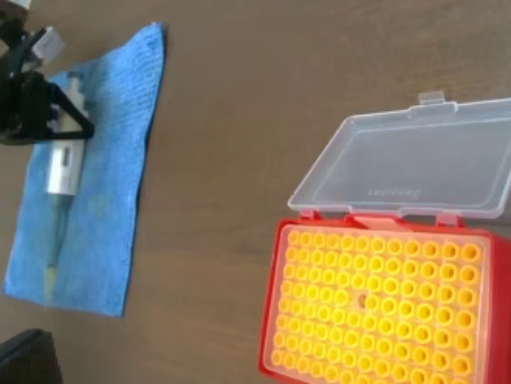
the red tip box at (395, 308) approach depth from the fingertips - 10.3 cm.
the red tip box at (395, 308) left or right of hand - Right.
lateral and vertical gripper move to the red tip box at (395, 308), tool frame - 4.5 cm right / 8.6 cm down.
